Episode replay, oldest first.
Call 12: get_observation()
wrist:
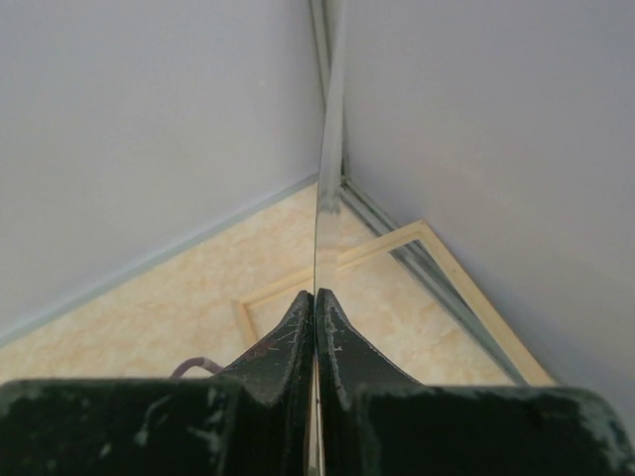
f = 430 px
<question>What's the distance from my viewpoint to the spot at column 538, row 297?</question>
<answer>Close to 530 millimetres.</answer>
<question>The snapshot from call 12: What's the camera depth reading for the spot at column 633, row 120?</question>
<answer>It's roughly 327 millimetres from the lens.</answer>
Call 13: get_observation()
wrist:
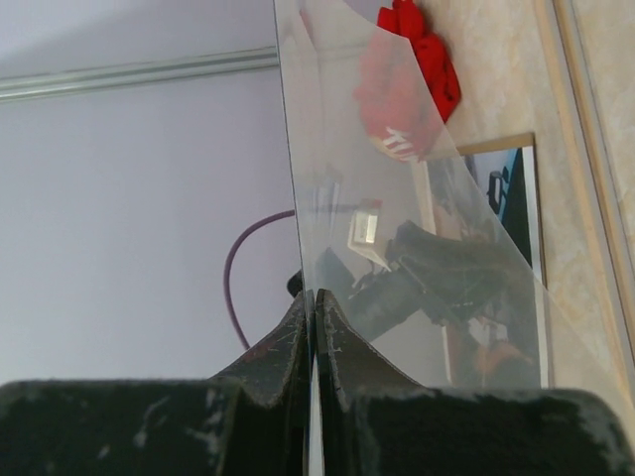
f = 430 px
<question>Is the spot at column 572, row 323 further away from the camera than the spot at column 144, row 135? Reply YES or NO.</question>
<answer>NO.</answer>
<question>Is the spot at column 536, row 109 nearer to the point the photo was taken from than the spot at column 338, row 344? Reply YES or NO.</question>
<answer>NO.</answer>
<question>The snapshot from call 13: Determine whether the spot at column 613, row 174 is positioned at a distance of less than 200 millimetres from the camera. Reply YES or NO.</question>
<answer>NO.</answer>
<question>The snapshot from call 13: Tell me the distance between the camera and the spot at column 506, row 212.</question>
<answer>About 491 millimetres from the camera.</answer>
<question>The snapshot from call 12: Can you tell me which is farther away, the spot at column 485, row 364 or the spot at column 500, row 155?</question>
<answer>That would be the spot at column 485, row 364.</answer>
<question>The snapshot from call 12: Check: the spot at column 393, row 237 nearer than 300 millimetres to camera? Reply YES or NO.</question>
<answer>NO.</answer>
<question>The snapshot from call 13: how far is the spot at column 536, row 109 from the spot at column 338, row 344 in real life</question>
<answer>Best guess: 410 millimetres.</answer>
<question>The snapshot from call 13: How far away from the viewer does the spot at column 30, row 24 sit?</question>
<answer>The camera is 676 millimetres from the spot at column 30, row 24.</answer>
